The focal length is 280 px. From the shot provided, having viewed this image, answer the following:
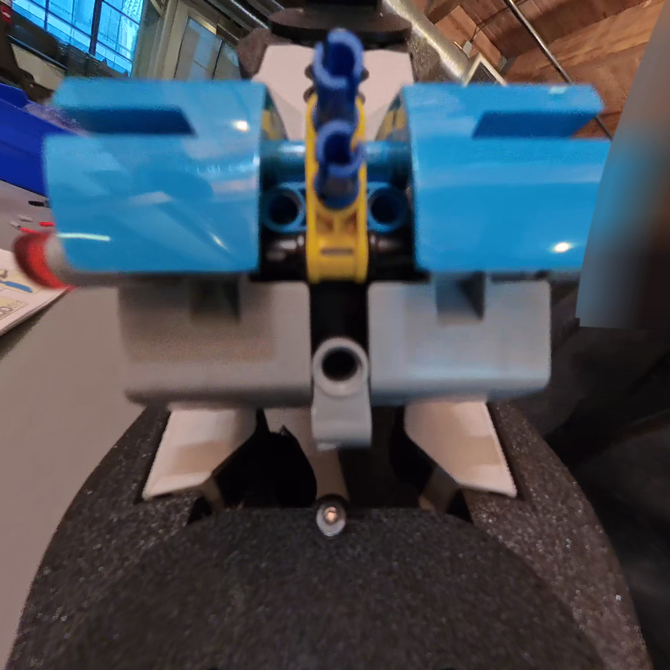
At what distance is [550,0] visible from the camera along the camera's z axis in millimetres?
2662

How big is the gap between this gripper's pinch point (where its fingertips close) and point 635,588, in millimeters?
255

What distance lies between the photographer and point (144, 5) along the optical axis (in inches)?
178.83

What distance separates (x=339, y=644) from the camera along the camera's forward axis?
0.126 ft

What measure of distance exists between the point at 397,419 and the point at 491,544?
0.110 feet

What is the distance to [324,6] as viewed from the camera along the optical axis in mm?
154

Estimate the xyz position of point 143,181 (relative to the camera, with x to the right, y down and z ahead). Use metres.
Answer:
(-0.023, -0.018, 0.033)

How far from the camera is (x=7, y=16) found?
260.0 centimetres

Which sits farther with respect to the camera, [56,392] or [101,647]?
[56,392]

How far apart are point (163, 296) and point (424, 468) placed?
0.217 ft

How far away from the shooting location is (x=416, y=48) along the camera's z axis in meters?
0.13

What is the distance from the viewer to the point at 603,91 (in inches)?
117.83

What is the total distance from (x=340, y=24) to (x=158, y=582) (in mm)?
212

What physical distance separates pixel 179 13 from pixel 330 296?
24.997 feet

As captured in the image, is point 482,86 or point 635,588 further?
point 635,588

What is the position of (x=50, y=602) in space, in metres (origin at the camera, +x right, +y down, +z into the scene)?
(-0.045, 0.042, 0.045)

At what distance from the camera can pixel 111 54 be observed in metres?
4.59

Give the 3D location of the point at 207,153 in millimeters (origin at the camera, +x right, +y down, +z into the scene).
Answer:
(-15, -22, 34)

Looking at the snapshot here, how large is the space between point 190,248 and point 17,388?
0.23 meters

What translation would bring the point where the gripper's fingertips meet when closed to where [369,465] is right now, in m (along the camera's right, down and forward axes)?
(0.030, 0.126, 0.089)

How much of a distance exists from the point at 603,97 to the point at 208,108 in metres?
4.92

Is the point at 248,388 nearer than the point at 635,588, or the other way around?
the point at 248,388

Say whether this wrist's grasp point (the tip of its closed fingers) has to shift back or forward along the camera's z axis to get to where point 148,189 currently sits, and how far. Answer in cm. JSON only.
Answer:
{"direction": "back", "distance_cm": 11.9}

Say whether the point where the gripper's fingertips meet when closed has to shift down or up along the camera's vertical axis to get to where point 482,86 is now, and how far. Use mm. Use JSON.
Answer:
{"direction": "up", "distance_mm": 18}

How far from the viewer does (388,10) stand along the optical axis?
271.0 cm
